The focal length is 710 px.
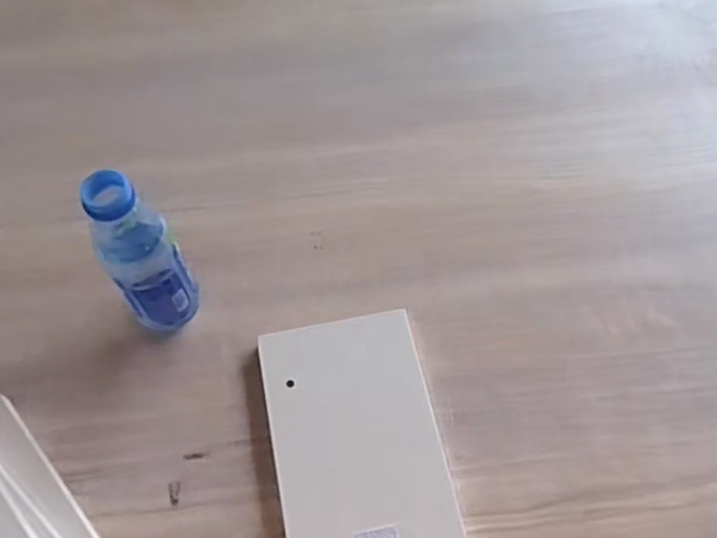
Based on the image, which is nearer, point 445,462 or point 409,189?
point 445,462

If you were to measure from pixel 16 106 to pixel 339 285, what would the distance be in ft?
1.50

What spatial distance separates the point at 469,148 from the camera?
0.83m

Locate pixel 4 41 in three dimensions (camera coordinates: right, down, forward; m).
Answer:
(-0.461, -0.296, 0.923)

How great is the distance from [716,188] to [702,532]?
0.37m

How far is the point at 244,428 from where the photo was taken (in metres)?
0.66

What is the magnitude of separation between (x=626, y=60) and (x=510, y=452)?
52.6cm

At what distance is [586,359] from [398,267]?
8.35 inches

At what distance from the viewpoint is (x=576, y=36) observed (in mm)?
902

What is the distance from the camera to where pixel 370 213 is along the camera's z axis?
0.79 metres

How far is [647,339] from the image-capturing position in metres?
0.69

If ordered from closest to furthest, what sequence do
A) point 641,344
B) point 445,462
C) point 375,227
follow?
point 445,462 → point 641,344 → point 375,227

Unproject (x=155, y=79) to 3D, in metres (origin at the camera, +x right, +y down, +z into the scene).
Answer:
(-0.250, -0.233, 0.873)

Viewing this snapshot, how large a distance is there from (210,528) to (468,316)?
0.32 meters

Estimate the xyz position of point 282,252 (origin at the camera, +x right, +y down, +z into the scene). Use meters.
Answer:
(-0.080, -0.018, 0.753)

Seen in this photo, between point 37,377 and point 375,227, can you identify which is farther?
point 375,227

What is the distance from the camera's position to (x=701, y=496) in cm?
61.9

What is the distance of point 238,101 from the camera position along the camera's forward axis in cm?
84.9

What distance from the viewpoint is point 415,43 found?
35.73 inches

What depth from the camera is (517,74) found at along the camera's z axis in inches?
34.41

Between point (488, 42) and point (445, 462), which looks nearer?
point (445, 462)

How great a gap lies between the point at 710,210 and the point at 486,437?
35.9 centimetres

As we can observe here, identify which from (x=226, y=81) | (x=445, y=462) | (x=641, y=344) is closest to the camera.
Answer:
(x=445, y=462)
